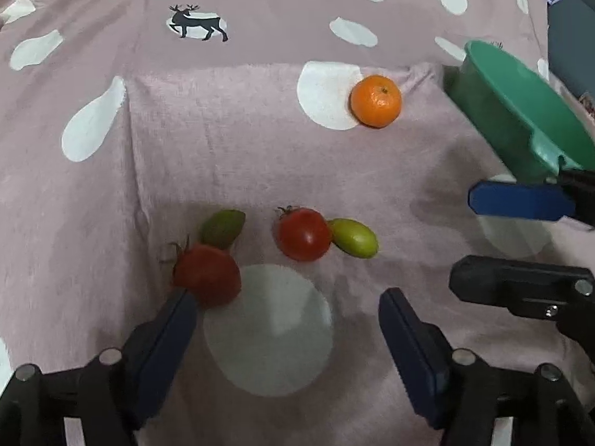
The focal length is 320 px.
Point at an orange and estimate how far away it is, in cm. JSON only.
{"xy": [376, 100], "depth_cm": 24.0}
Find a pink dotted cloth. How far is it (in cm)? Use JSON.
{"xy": [30, 235], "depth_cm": 14.3}
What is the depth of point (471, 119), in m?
0.259
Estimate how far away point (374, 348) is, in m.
0.159
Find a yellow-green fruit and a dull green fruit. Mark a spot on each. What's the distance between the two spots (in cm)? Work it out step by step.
Yellow-green fruit: at (354, 237), depth ≈ 18.0 cm
Dull green fruit: at (222, 229), depth ≈ 16.6 cm
Difference in the image plane ≈ 7.3 cm
Depth difference = 18.0 - 16.6 = 1.4 cm
Distance = sqrt(difference in the image plane^2 + depth difference^2) = sqrt(7.3^2 + 1.4^2) = 7.4 cm
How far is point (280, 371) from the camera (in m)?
0.142
